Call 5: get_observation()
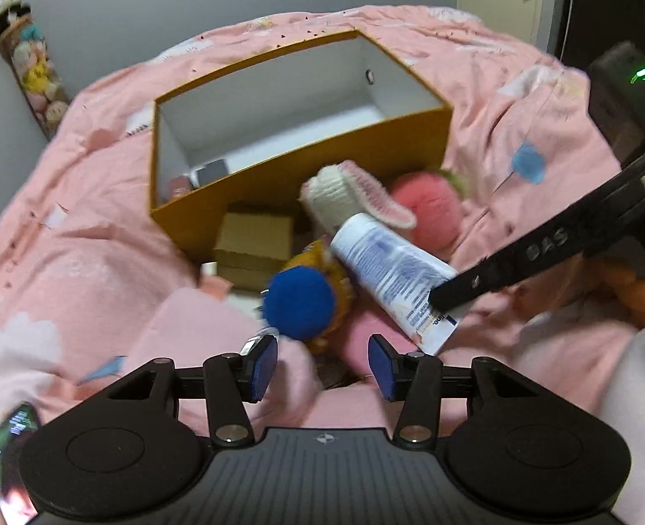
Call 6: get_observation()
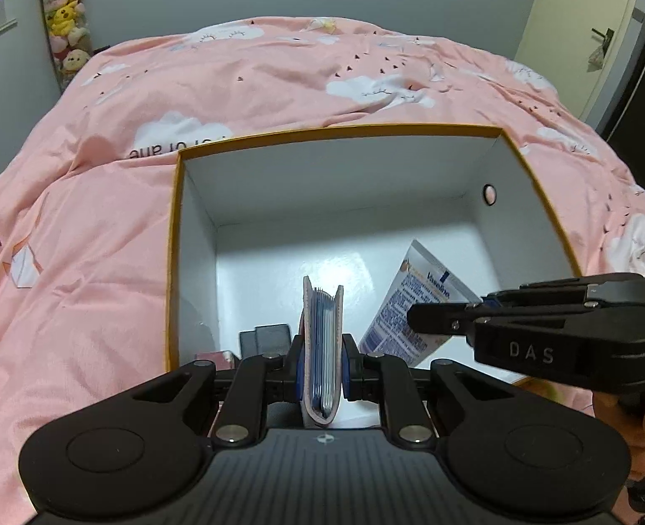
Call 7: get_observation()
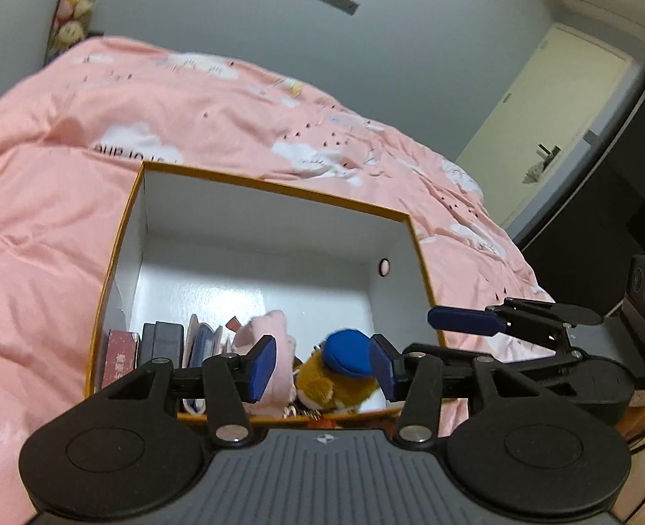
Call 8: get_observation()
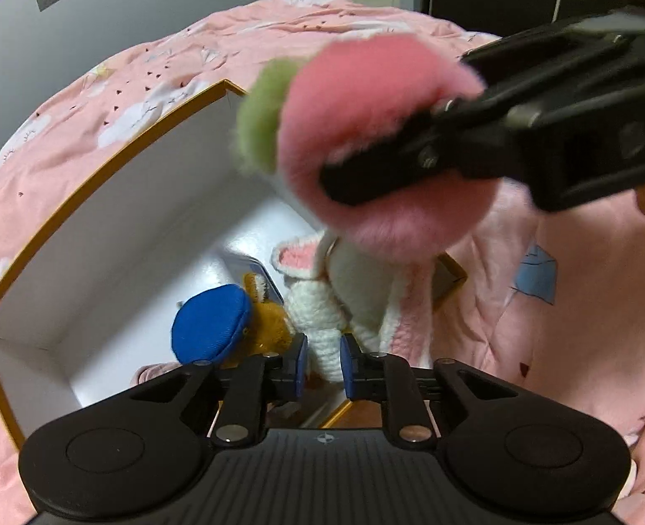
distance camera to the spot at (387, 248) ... 10.1 cm
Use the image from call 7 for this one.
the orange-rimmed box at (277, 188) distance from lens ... 30.4 cm
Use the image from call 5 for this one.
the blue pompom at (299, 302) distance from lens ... 18.6 cm
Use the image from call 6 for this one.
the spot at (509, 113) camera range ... 61.2 cm
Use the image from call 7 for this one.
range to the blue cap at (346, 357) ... 22.2 cm
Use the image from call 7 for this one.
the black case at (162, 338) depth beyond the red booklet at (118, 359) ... 3.5 cm
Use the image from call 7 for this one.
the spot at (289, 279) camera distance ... 38.5 cm
